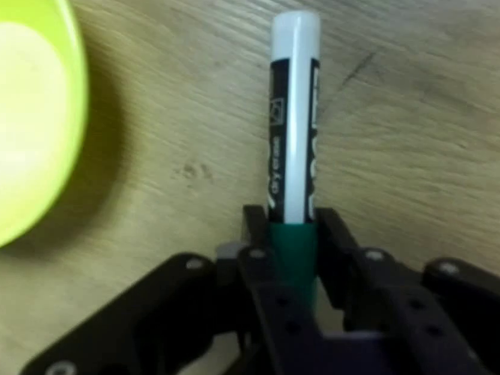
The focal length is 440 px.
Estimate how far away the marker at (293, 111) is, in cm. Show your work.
Actual span ≈ 7.6 cm
Opposite edges: (291, 223), (296, 11)
Apparent span = √((296 − 291)² + (223 − 11)²) = 212 px
Depth = focal length × actual span / apparent span = 440 × 7.6 / 212 = 15.8 cm
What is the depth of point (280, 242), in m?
0.158
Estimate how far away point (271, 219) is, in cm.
16.1
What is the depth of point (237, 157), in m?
0.245
